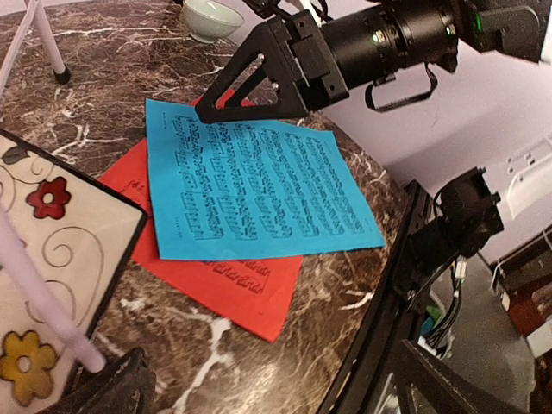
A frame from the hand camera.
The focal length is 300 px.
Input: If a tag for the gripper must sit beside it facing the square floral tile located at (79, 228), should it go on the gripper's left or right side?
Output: left
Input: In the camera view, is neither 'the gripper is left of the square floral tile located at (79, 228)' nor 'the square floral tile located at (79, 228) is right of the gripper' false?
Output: no
